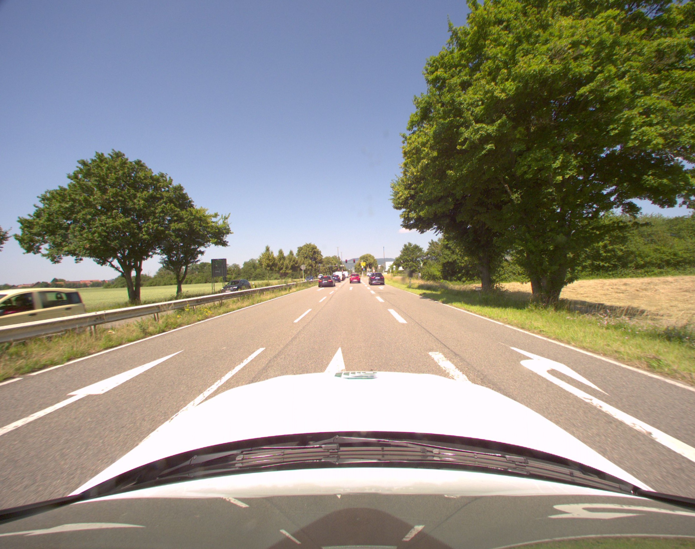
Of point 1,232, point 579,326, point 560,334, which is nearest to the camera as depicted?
point 560,334

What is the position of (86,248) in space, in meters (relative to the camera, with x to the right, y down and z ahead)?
(-19.24, -1.78, 18.83)

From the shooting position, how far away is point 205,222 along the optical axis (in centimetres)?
2842

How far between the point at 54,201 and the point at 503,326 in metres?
30.2

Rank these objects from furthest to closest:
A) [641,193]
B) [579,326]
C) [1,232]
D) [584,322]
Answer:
[1,232] > [641,193] > [584,322] > [579,326]

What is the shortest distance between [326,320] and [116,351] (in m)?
5.17

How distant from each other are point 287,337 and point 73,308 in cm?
704

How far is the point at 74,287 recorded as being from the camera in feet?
27.2

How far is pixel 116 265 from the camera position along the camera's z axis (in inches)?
935

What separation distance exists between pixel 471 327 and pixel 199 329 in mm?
7746

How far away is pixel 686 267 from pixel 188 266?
68.8m

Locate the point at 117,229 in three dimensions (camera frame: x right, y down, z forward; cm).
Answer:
(-1935, -351, 2145)

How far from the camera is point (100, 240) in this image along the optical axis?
64.4 ft

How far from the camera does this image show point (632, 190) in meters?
9.03

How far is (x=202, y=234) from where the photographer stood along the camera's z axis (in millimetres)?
27118

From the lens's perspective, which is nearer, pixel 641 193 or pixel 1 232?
pixel 641 193

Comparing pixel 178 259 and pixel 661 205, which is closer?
pixel 661 205

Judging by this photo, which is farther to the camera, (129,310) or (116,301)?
(116,301)

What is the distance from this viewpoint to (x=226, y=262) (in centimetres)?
3403

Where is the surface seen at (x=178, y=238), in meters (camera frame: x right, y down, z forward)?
(-15.85, -3.12, 23.77)

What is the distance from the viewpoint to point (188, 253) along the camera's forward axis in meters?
28.4

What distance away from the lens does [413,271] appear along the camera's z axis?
214 feet

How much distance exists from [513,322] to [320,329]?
5439mm
